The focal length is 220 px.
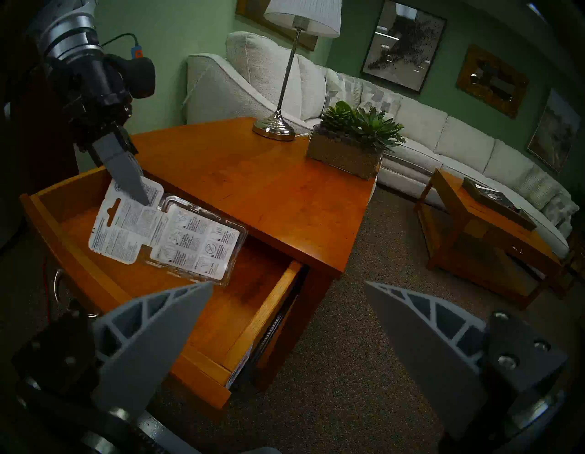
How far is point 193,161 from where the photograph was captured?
0.452 meters

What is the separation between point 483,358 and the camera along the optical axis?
4.8 cm

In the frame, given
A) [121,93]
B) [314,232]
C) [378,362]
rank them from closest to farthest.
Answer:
[121,93] < [314,232] < [378,362]

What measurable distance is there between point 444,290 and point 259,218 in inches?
55.28

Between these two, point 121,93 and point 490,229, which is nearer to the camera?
point 121,93

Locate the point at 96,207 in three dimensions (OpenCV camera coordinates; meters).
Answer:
(-0.402, -0.037, 0.413)

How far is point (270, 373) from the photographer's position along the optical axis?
551 millimetres

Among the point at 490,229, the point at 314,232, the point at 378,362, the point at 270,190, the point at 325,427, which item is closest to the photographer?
the point at 314,232

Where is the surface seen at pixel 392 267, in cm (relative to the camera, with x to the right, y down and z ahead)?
(63.3, 25.5, 131.2)

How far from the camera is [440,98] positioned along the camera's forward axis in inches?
93.91

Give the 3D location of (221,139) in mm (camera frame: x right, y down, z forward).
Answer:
(-185, -234, 595)

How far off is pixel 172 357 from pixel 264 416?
74.2 centimetres

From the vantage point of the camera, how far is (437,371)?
0.195 ft

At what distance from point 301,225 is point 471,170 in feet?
9.335

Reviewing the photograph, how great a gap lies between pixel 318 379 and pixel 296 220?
65.5 cm

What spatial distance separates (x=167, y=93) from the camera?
0.911 m

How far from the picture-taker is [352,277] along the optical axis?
115.7cm

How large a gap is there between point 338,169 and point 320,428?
790mm

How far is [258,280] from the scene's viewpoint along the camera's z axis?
37.7 cm

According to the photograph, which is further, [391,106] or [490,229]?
[391,106]

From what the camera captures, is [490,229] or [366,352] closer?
[366,352]

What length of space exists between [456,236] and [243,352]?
1464 millimetres

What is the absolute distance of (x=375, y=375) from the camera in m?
0.767
